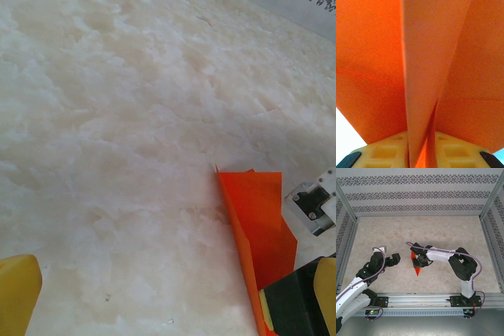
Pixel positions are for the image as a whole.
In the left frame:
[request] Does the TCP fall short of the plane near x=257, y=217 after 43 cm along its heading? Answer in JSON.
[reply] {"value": false}
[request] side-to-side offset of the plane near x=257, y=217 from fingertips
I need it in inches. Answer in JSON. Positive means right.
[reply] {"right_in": 3.4}
